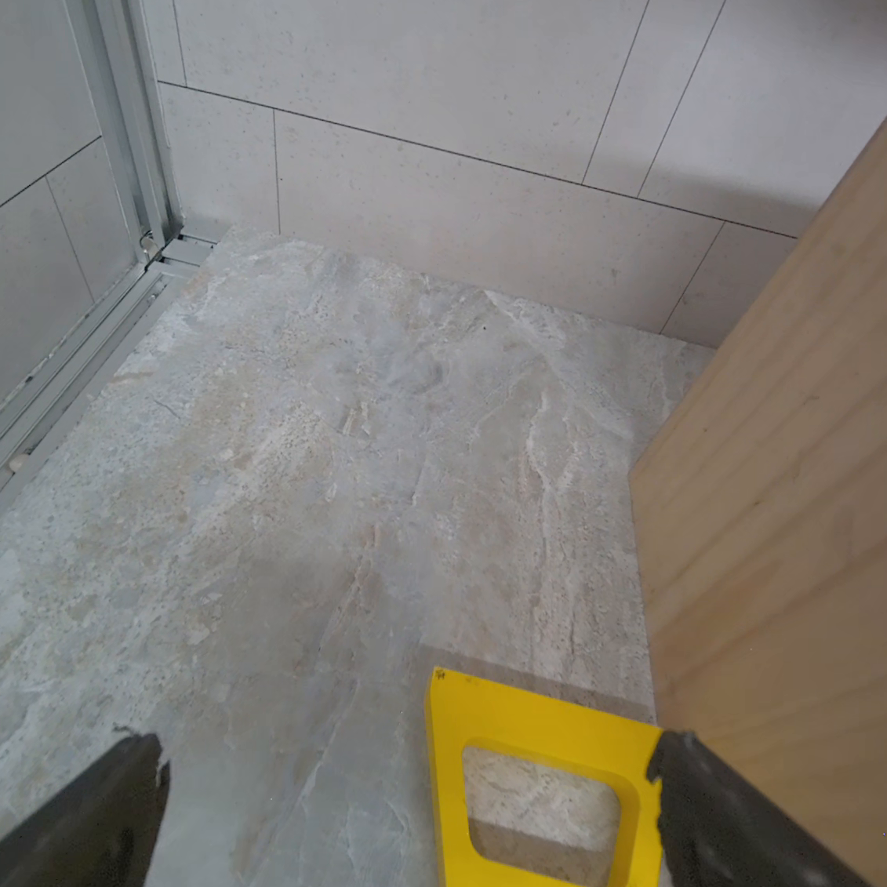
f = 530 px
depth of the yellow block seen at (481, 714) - 0.200 m
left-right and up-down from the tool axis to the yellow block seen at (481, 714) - right by 0.027 m and down by 0.084 m
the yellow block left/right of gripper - right
